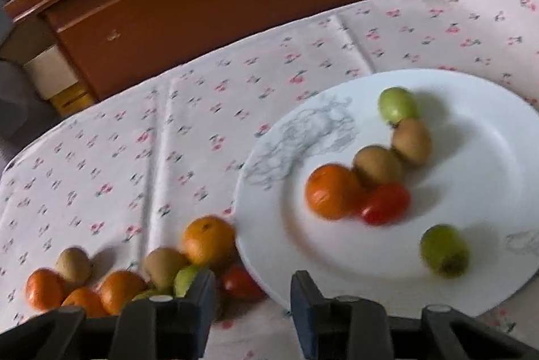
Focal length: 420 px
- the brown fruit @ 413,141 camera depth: 9.3 in
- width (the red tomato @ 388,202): 1.1 in
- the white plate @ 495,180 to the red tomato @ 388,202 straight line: 2.8 in
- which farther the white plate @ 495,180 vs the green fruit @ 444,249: The white plate
